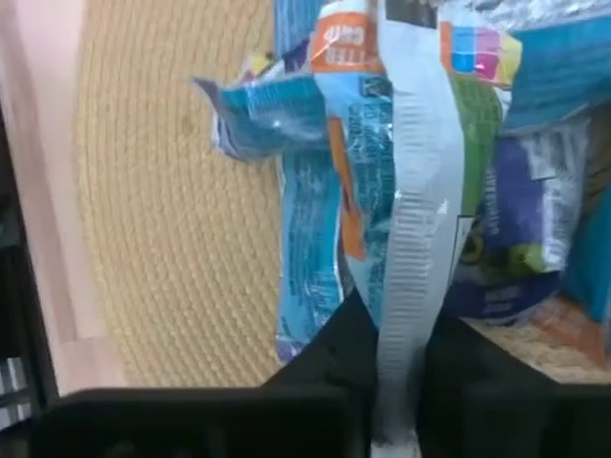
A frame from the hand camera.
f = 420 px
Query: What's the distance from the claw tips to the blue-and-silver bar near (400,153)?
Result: Something like 4.9 cm.
